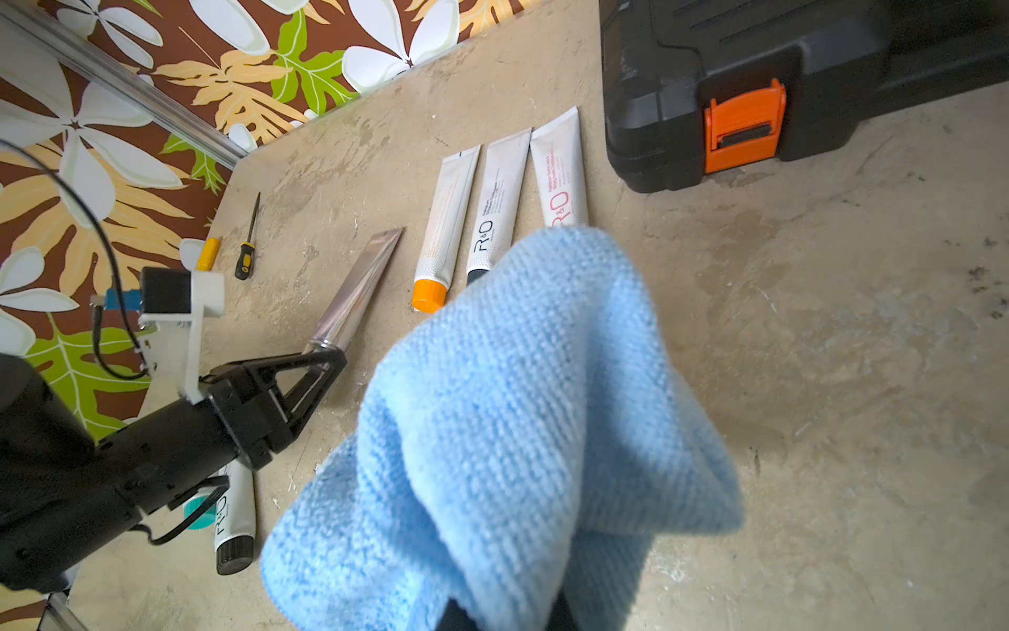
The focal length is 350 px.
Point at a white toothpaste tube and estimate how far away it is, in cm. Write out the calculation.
Pixel: (506, 152)
Opposite edges: (479, 202), (516, 209)
Size in pixels = sqrt((516 - 479)**2 + (209 - 202)**2) = 38 px
Real size ~ 3.5 cm
Depth = focal length * real size / size in pixels = 350 * 3.5 / 38 = 32.2 cm
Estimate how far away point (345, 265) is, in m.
0.421
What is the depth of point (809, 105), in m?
0.180
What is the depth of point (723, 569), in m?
0.182
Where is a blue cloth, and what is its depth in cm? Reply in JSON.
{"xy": [537, 448], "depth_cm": 6.3}
